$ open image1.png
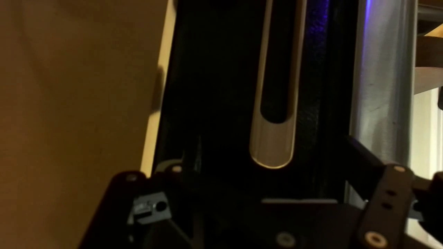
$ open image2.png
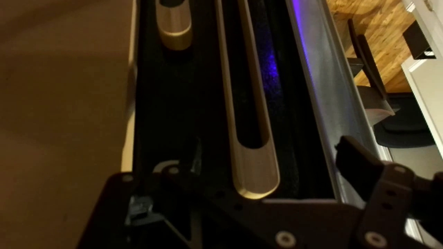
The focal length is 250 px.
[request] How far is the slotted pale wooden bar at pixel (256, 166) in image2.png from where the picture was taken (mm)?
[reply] Maybe 152 mm.
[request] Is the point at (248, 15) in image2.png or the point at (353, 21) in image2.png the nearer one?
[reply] The point at (248, 15) in image2.png is the nearer one.
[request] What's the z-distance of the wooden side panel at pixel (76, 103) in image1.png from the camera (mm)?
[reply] Maybe 159 mm.
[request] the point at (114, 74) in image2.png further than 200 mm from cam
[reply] No.
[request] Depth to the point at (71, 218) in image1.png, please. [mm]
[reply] I'd estimate 151 mm.
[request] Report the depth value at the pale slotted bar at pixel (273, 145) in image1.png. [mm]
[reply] I'd estimate 157 mm.
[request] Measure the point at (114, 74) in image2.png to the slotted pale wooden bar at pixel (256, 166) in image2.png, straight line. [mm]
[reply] It's about 109 mm.
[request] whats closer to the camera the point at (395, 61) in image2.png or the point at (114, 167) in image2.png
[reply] Pretty sure it's the point at (114, 167) in image2.png.
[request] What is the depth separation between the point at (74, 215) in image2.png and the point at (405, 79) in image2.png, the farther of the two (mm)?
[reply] Something like 3116 mm.
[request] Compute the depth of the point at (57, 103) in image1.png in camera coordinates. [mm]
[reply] Estimated at 159 mm.
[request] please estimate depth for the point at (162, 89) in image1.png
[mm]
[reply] About 172 mm from the camera.
